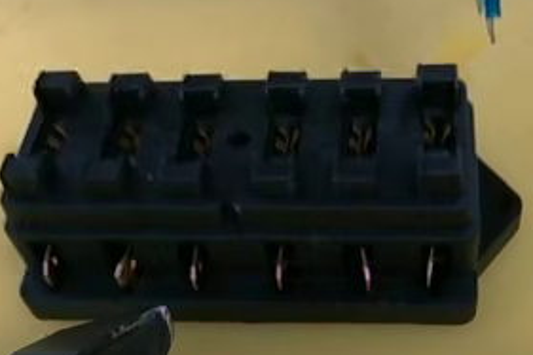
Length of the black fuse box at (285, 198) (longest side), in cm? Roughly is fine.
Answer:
11
